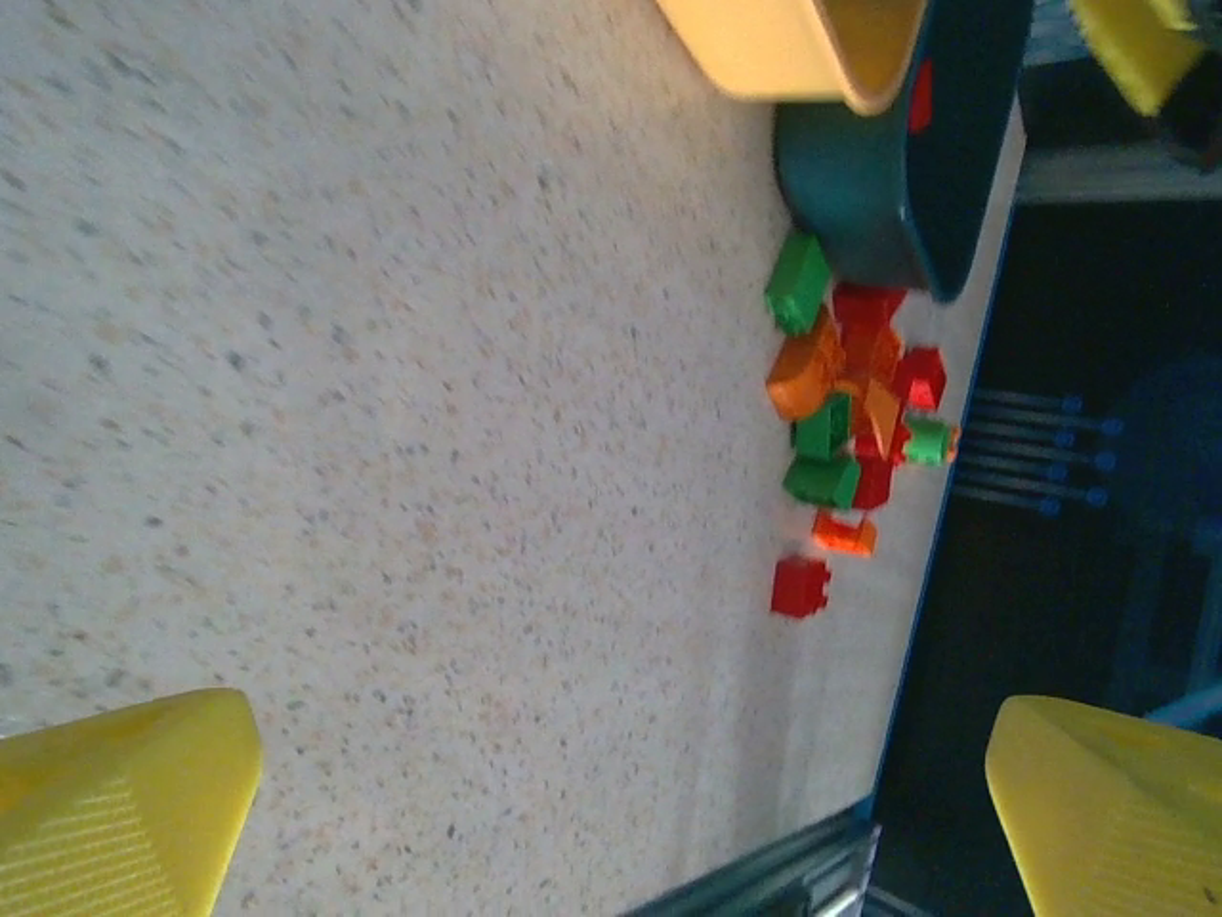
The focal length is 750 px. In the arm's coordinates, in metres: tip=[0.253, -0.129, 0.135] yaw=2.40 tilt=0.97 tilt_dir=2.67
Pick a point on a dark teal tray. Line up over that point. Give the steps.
Dark teal tray: pixel (883, 191)
Spot straight below the gripper: (168, 531)
Gap right in the picture ~ 0.277 m
Gap up in the picture ~ 0.088 m
Picture right, in the arm's axes = (cos(yaw), sin(yaw)) = (cos(2.40), sin(2.40)) = (-0.737, 0.675)
Picture up, in the arm's axes = (-sin(yaw), cos(yaw)) = (-0.675, -0.737)
Move = gap right * picture right + gap up * picture up = 0.277 * (-0.737, 0.675) + 0.088 * (-0.675, -0.737) = (-0.264, 0.122) m
Goal = tip + move = (0.253, -0.129) + (-0.264, 0.122) = (-0.011, -0.007) m
Distance to move = sqrt((-0.264)**2 + 0.122**2) = 0.291 m
Lined up before the move (within 0.02 m)? 0.291 >= 0.02, so no
